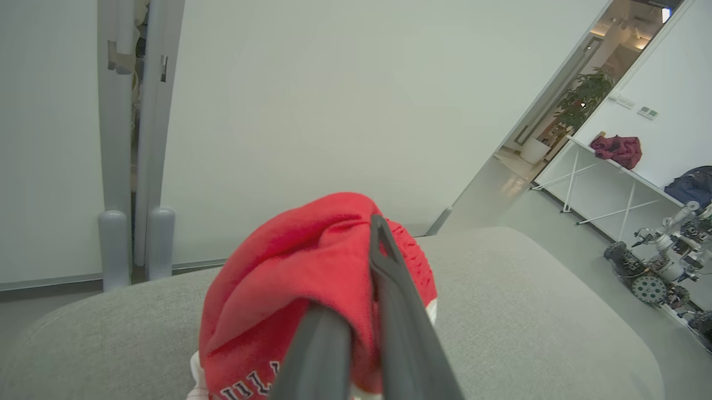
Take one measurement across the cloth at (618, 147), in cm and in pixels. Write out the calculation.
True size ~ 45.0 cm
Opposite edges: (595, 139), (641, 156)
Size in pixels = sqrt((641 - 595)**2 + (156 - 139)**2) = 49 px
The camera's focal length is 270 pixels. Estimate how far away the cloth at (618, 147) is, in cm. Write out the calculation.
Depth = focal length * true size / size in pixels = 270 * 45.0 / 49 = 248.0 cm
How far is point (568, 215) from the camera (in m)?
3.166
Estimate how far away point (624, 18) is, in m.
3.233
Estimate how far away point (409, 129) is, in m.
0.689
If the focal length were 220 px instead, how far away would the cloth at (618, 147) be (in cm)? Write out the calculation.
Depth = focal length * true size / size in pixels = 220 * 45.0 / 49 = 202.0 cm
